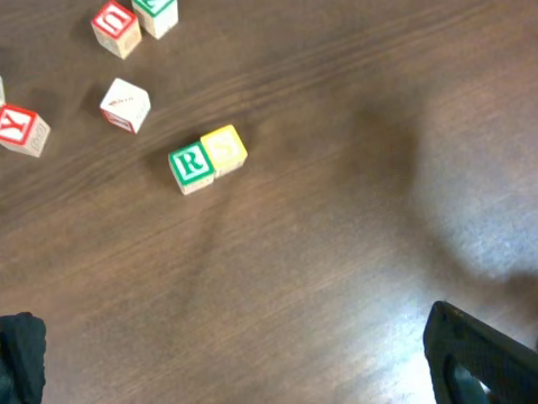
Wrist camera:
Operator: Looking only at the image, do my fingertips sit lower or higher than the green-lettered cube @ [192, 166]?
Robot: lower
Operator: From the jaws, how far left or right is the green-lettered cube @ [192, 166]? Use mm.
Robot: 26 mm to the left
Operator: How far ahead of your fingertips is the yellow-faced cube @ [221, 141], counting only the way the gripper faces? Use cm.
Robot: roughly 22.6 cm
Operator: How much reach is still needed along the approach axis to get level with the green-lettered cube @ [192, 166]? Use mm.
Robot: roughly 211 mm
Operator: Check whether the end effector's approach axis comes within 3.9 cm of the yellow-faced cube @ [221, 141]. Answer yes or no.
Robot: yes
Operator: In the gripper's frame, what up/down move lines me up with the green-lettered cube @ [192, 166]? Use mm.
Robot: 33 mm down
